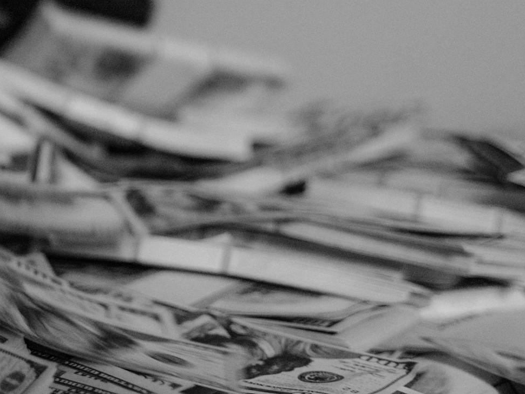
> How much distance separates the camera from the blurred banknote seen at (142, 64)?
72.4 centimeters, roughly.
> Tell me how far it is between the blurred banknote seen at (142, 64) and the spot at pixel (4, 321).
The distance is about 30.0 centimeters.
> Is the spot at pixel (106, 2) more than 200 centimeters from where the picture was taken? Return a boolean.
False
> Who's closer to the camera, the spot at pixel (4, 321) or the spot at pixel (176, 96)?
The spot at pixel (4, 321) is closest.
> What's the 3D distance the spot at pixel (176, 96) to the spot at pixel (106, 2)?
Just about 6.0 centimeters.
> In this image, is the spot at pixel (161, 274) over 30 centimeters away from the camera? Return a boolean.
True
